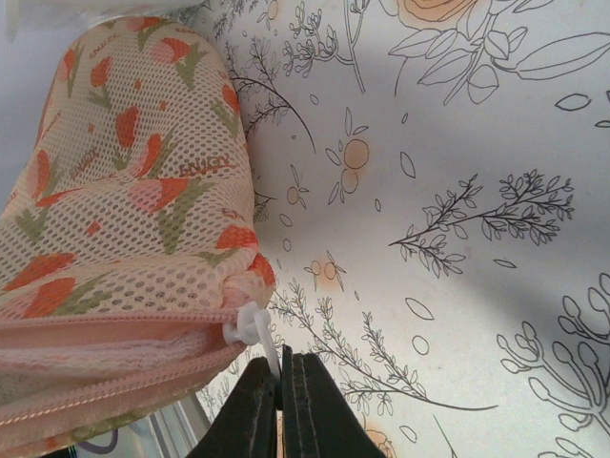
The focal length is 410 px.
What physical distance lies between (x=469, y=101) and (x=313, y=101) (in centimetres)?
7.2

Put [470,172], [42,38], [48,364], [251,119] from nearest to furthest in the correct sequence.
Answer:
[48,364], [470,172], [251,119], [42,38]

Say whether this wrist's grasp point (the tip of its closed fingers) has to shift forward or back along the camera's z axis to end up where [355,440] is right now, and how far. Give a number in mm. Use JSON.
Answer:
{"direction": "back", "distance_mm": 37}

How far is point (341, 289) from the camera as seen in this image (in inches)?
6.26

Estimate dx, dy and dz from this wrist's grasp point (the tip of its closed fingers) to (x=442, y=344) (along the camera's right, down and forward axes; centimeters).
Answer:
(4.5, 0.0, 2.9)

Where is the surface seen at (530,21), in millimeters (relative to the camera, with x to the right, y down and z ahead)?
(54, -50, 102)

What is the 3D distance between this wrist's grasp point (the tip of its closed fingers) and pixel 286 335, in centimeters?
9.7

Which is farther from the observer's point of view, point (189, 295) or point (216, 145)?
point (216, 145)

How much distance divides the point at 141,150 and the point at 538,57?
0.160 meters

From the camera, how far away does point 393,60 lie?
13.7 centimetres

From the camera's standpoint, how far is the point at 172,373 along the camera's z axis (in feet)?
0.326

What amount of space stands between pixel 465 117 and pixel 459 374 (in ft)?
0.239

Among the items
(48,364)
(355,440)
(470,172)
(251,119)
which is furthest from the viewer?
(251,119)

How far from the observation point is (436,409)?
12.6 cm

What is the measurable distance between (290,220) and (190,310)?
0.090m

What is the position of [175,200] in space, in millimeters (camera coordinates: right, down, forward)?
(-47, -10, 145)

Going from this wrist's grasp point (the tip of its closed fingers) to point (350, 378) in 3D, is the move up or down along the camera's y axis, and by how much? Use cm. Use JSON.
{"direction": "down", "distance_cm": 2.2}

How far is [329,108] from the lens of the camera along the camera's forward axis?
0.163 m

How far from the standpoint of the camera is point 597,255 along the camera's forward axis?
9.2 cm

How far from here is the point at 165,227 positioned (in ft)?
0.449

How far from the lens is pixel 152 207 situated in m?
0.143

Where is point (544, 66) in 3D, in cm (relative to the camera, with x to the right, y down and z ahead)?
(5.7, -3.9, 10.0)

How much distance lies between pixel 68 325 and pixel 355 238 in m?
0.097

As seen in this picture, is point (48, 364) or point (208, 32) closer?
point (48, 364)

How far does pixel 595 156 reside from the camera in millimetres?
93

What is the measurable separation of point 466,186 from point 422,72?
3.8 centimetres

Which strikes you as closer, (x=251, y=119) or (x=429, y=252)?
(x=429, y=252)
